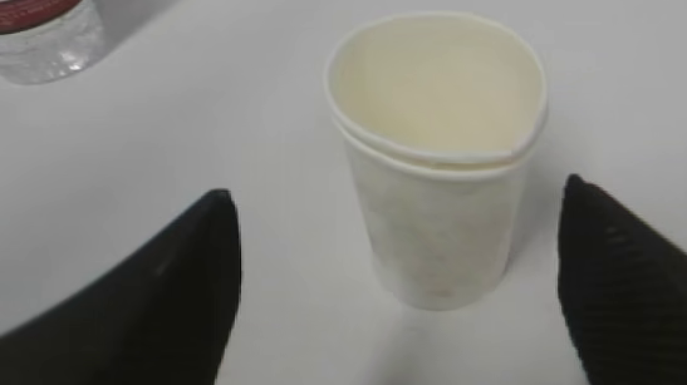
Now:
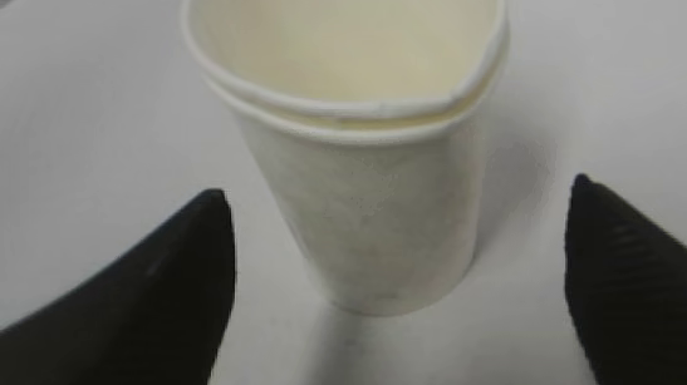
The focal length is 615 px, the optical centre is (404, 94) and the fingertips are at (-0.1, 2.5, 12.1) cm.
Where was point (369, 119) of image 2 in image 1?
[457, 164]
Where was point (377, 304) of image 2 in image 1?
[434, 300]
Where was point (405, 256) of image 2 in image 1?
[461, 261]
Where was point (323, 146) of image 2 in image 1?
[420, 179]
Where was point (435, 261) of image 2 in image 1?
[481, 267]
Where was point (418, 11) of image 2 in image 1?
[474, 84]
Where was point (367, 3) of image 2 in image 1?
[436, 76]
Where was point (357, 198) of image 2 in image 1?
[436, 217]
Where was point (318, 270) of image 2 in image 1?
[394, 270]
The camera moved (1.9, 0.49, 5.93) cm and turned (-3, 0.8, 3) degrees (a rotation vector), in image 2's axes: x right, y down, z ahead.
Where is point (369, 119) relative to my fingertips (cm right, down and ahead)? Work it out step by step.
In image 1: (457, 164)
Lens distortion: small
Without the rotation = (457, 164) rotated by (3, -0.8, -3) degrees = (451, 129)
Disparity in x = 451 - 369 = 82 px
Pixels from centre = 451 - 404 = 47 px
Depth = (focal length * move right - pixels from centre * move ahead) / disparity = (615 * 1.9 - 47 * 5.93) / 82 = (1168.5 - 278.71) / 82 = 889.79 / 82 = 10.9 cm
Right of the camera = (x - centre x) * depth / focal length = (369 - 404) * 10.9 / 615 = -0.6 cm
Down from the camera = (y - centre y) * depth / focal length = (119 - 94) * 10.9 / 615 = 0.4 cm
From the fingertips = (right, down, depth) - fingertips = (-0.6, 0.4, 10.9) - (-0.1, 2.5, 12.1) = (-0.5, -2.1, -1.2) cm
Between the fingers? no
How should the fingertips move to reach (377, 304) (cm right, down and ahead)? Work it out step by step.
In image 1: (434, 300)
Lens distortion: small
Without the rotation = (434, 300) rotated by (3, -0.8, -3) degrees = (435, 263)
Disparity in x = 435 - 377 = 58 px
Pixels from centre = 435 - 404 = 31 px
Depth = (focal length * move right - pixels from centre * move ahead) / disparity = (615 * 1.9 - 31 * 5.93) / 58 = (1168.5 - 183.83) / 58 = 984.67 / 58 = 17.0 cm
Right of the camera = (x - centre x) * depth / focal length = (377 - 404) * 17.0 / 615 = -0.7 cm
Down from the camera = (y - centre y) * depth / focal length = (304 - 94) * 17.0 / 615 = 5.8 cm
From the fingertips = (right, down, depth) - fingertips = (-0.7, 5.8, 17.0) - (-0.1, 2.5, 12.1) = (-0.6, 3.3, 4.9) cm
Between the fingers? no
